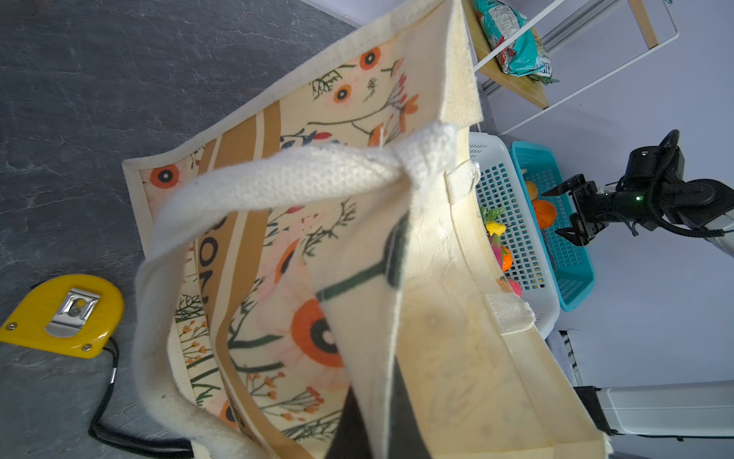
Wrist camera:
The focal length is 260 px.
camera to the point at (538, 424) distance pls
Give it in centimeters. Roughly 17.5 centimeters.
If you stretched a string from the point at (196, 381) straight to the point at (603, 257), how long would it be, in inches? It comes to 33.8 inches.
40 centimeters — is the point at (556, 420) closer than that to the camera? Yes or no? Yes.
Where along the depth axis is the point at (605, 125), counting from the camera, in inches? It's 25.2 inches away.
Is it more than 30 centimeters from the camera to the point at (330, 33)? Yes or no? Yes.
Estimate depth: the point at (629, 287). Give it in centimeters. Around 62.0 centimeters.
